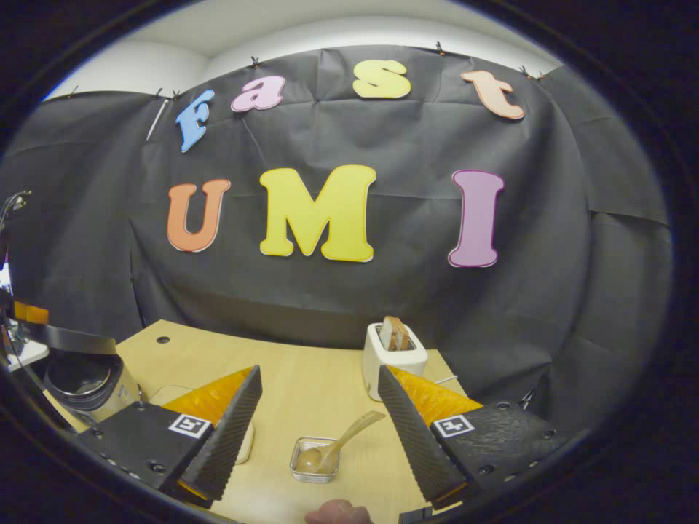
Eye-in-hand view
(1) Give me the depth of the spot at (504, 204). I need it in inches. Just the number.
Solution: 21.7
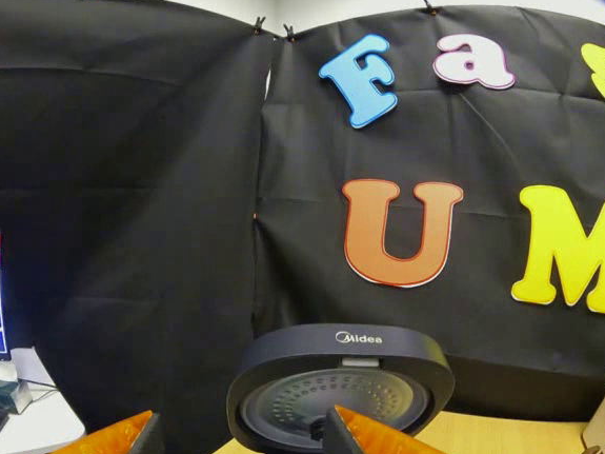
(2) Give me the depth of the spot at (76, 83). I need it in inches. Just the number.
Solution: 25.1
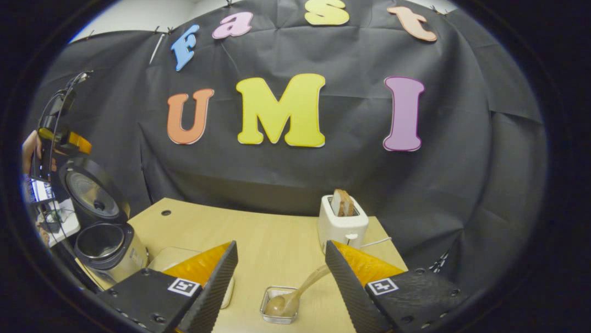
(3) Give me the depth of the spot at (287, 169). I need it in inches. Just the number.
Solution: 26.8
